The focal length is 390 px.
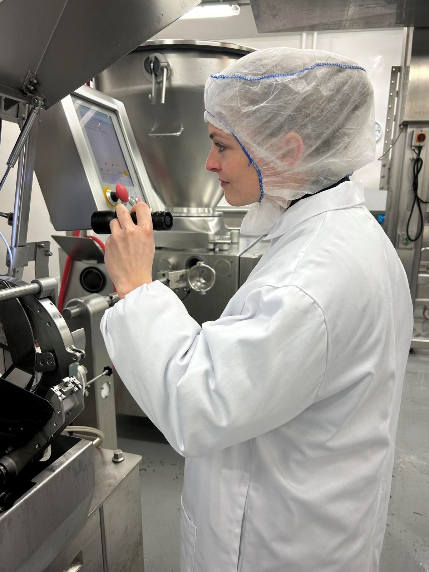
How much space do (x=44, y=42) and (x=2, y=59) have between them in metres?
0.09

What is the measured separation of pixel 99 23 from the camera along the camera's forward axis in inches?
29.0

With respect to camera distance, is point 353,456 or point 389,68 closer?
point 353,456

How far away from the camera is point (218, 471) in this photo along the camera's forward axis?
654 mm

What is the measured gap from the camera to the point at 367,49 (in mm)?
3734

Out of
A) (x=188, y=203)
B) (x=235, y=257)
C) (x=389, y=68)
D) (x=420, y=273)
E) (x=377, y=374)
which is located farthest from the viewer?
(x=389, y=68)

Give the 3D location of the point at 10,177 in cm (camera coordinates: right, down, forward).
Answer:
(-87, -47, 166)

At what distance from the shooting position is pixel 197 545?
0.70m

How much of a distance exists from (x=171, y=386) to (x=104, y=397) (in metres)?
0.65

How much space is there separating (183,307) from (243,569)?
0.46 metres

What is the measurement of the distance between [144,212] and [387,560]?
131cm

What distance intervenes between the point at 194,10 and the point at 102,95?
2808mm

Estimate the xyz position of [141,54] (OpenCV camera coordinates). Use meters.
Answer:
(-0.28, -0.87, 1.46)

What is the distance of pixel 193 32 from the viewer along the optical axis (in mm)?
3891

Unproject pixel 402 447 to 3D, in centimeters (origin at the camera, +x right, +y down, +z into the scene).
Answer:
(85, 74, 177)

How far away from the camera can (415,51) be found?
2.40 m

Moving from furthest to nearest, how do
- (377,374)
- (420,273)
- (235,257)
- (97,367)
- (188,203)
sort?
(420,273), (188,203), (235,257), (97,367), (377,374)

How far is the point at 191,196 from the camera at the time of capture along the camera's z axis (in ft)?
5.46

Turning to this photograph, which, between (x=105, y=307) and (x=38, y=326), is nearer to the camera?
(x=38, y=326)

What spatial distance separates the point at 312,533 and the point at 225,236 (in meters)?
1.10

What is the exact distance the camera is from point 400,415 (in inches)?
79.3

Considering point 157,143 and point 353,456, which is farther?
point 157,143

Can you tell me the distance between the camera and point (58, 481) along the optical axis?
1.90 feet
